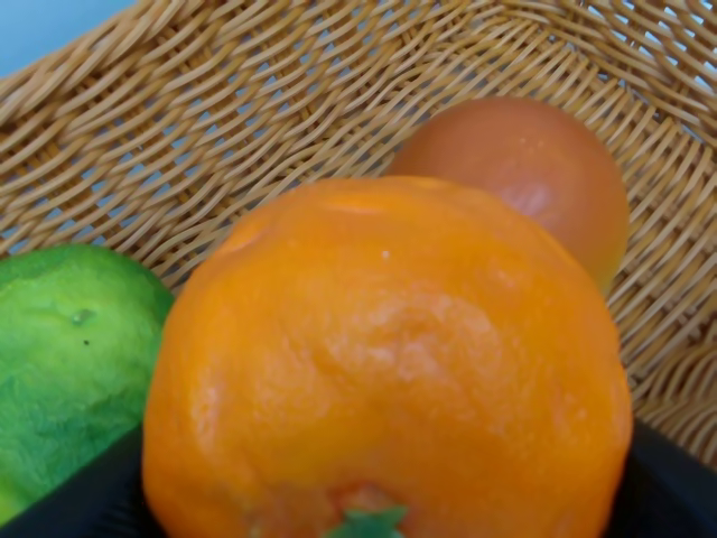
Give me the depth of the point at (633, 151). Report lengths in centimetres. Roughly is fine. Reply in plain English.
The distance from the camera to the point at (633, 151) is 25 cm.

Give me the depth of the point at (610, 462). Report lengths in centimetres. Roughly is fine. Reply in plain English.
The distance from the camera to the point at (610, 462) is 8 cm.

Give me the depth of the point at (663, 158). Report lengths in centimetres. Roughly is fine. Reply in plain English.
The distance from the camera to the point at (663, 158) is 25 cm.

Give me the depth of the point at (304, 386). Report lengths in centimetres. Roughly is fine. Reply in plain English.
The distance from the camera to the point at (304, 386) is 8 cm.

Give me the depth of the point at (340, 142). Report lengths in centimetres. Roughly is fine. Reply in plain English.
The distance from the camera to the point at (340, 142) is 26 cm.

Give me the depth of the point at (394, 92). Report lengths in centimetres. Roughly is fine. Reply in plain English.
The distance from the camera to the point at (394, 92) is 26 cm.

